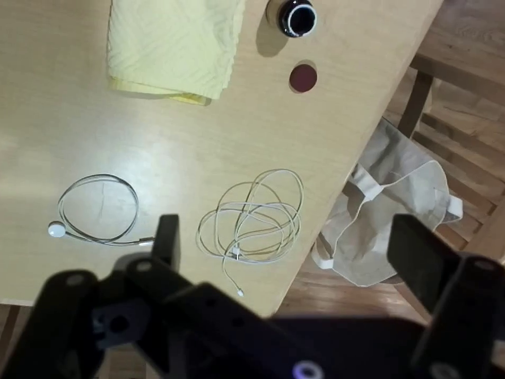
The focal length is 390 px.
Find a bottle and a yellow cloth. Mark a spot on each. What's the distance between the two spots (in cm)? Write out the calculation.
Bottle: at (299, 20), depth ≈ 48.2 cm
Yellow cloth: at (172, 36), depth ≈ 49.7 cm
Gap across the image ≈ 16.0 cm
Depth gap = 49.7 - 48.2 = 1.5 cm
Distance = √(gap across the image² + depth gap²) = √(16.0² + 1.5²) = 16.1 cm
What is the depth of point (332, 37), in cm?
56.7
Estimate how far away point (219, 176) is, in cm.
66.3
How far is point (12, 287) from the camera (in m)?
0.718
